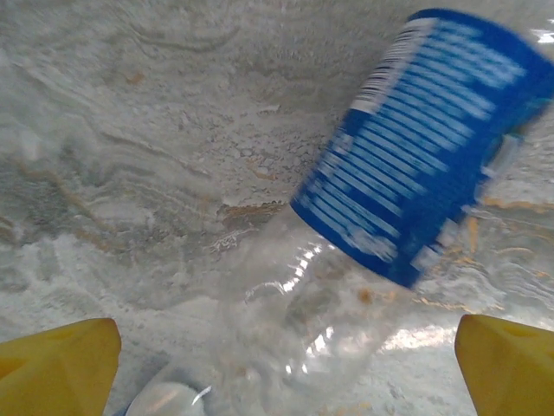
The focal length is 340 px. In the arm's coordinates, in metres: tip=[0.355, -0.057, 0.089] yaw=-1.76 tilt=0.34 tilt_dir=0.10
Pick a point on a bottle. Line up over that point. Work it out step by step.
Bottle: pixel (318, 294)
Going straight down, the gripper lands at: (301, 262)
Error right in the picture: about 0.008 m
Error up in the picture: about -0.016 m
Picture right, in the arm's axes = (cos(yaw), sin(yaw)) = (cos(-1.76), sin(-1.76)) = (-0.188, -0.982)
Picture up, in the arm's axes = (-sin(yaw), cos(yaw)) = (0.982, -0.188)
Move = error right * picture right + error up * picture up = 0.008 * (-0.188, -0.982) + (-0.016) * (0.982, -0.188) = (-0.017, -0.005) m
New position = tip + move = (0.355, -0.057) + (-0.017, -0.005) = (0.338, -0.062) m
Distance to move = sqrt((-0.017)^2 + (-0.005)^2) = 0.018 m
Lined up to begin with (within 0.02 m)? 0.018 < 0.02, so yes
